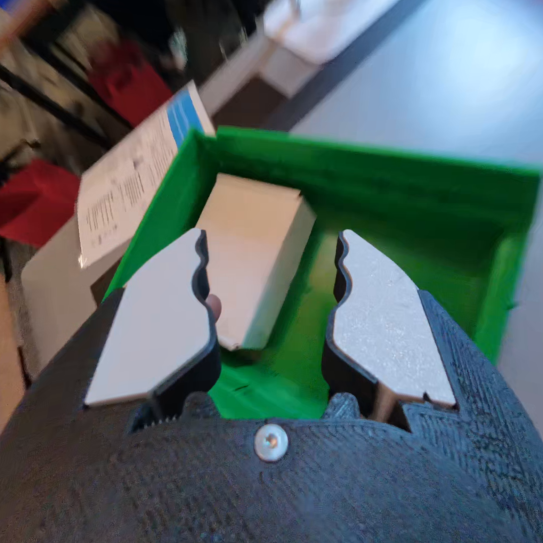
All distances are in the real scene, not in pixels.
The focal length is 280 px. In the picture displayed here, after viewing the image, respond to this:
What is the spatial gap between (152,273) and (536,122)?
352mm

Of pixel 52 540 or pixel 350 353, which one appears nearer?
pixel 52 540

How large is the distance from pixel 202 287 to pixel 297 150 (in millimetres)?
174

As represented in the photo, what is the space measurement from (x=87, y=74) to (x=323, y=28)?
176.2 cm

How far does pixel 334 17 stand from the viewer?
364mm

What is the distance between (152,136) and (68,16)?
1204 mm

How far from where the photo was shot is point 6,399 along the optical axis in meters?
0.361

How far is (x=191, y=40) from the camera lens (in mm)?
1641

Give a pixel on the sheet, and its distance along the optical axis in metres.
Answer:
[134, 177], 0.445 metres

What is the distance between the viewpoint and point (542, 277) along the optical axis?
0.733ft

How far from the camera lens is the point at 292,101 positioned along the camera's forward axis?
0.362m

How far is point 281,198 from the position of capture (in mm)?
267

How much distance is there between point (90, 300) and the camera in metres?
0.414

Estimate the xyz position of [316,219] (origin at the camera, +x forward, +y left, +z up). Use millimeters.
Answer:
(306, -49, 58)

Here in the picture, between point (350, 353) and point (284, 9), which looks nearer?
point (350, 353)

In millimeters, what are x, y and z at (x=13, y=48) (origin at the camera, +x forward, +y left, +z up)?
(2767, 2695, 2341)

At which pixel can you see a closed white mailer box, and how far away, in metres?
(257,257), 0.262 metres

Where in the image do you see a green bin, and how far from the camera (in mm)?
[390,170], 203 mm

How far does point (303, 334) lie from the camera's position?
284 millimetres

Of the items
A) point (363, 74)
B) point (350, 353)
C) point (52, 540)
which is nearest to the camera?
point (52, 540)
